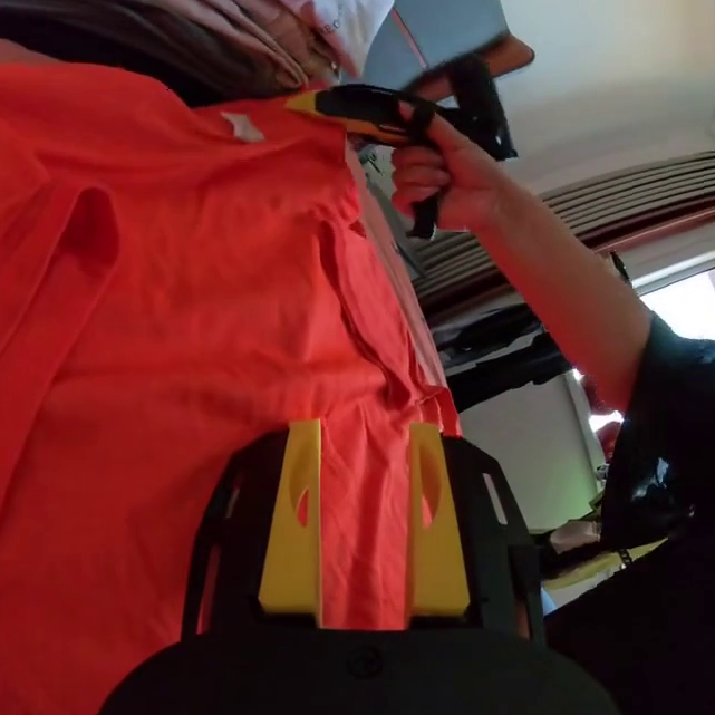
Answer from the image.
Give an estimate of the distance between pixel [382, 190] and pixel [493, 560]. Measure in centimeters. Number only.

139.8

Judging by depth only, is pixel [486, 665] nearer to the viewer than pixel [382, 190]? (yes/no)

Yes

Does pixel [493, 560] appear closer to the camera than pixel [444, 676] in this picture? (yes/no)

No

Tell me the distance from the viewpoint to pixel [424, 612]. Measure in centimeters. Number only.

5.2

